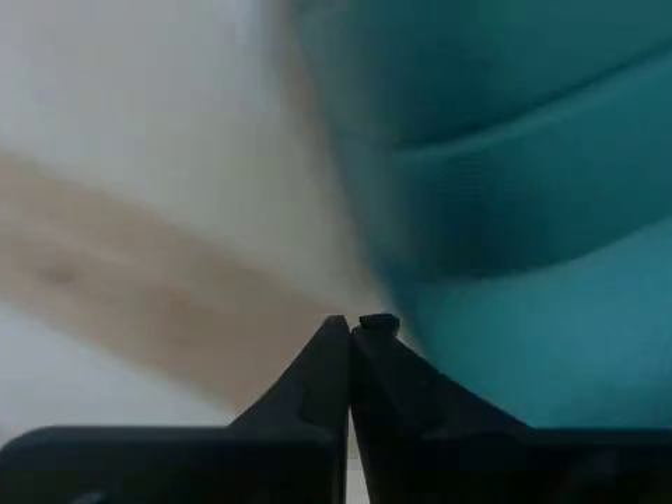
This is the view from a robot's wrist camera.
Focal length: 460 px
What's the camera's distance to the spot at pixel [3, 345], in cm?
Somewhere near 12.0 cm.

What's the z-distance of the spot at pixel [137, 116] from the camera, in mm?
Around 113 mm.

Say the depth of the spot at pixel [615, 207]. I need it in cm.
It's roughly 12.6 cm from the lens.

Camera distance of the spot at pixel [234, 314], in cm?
It's 12.4 cm away.

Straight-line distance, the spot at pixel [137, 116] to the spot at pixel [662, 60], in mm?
Approximately 134 mm.

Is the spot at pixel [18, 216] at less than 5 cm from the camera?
no

